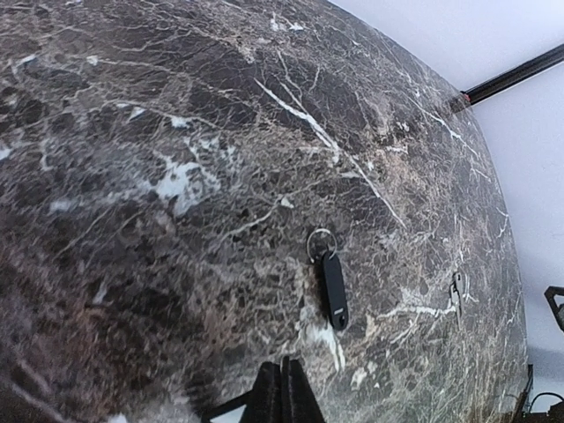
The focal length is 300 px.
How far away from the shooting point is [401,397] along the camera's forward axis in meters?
0.19

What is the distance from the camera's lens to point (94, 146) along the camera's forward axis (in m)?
0.12

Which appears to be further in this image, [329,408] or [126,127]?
[329,408]

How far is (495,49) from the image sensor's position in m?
0.45

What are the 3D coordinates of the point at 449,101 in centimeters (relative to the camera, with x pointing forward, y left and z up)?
(46.6, -32.2, 20.4)

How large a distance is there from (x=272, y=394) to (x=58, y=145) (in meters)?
0.13

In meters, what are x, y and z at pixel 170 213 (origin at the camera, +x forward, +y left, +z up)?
(0.134, 0.048, 0.000)

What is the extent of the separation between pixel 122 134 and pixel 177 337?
9.7 centimetres

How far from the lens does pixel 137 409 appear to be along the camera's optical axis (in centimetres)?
9.9

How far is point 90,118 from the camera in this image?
12.0 cm

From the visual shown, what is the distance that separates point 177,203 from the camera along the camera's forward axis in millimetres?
137

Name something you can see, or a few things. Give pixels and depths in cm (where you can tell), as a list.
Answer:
- thin wire keyring [322,242]
- small glint [457,292]: 28.2 cm
- black oblong fob [334,289]: 17.2 cm

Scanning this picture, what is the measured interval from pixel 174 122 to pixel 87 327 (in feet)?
0.35

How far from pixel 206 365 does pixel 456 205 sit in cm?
34.6

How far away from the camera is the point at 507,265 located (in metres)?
0.45

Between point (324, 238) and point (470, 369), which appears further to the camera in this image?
point (470, 369)

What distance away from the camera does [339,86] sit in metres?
0.24

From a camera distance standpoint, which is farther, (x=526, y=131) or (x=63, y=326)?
(x=526, y=131)
